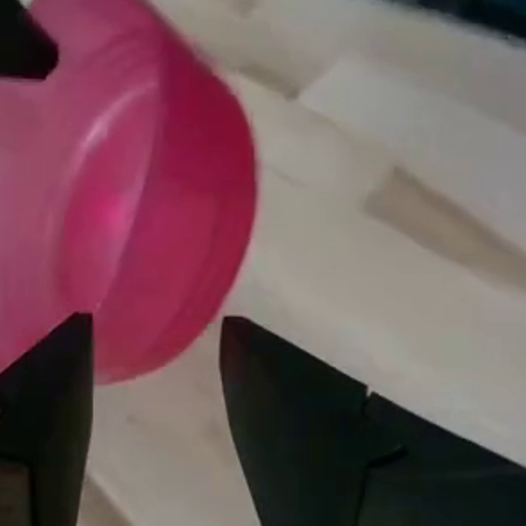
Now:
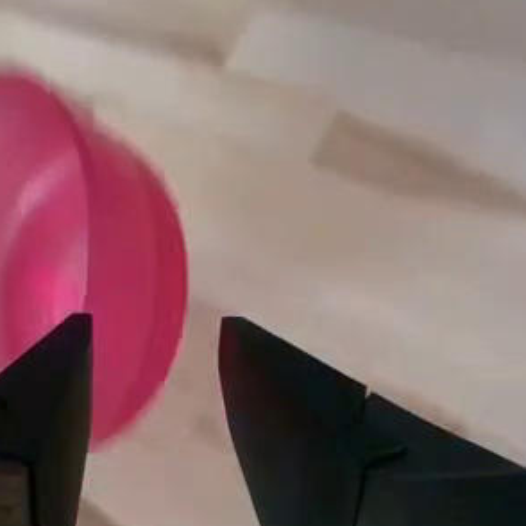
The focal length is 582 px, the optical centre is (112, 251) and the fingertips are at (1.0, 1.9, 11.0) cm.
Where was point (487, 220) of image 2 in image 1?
[513, 294]
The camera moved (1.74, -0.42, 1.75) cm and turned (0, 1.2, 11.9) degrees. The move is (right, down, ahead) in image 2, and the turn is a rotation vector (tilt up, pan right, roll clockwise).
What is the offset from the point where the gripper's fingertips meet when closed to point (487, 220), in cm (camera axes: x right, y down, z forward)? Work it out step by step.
Same point in image 1: (513, 294)
Lens distortion: small
Without the rotation = (513, 294) rotated by (0, -1.2, -11.9) degrees = (496, 212)
Parallax in x = 496 - 487 = 9 px, too small to triangulate
Depth: about 25.2 cm
Right of the camera: about 16.5 cm
Down from the camera: about -1.3 cm
From the fingertips = (right, down, depth) - fingertips = (16.5, -1.3, 25.2) - (1.0, 1.9, 11.0) = (15.5, -3.2, 14.2) cm
Between the fingers? no
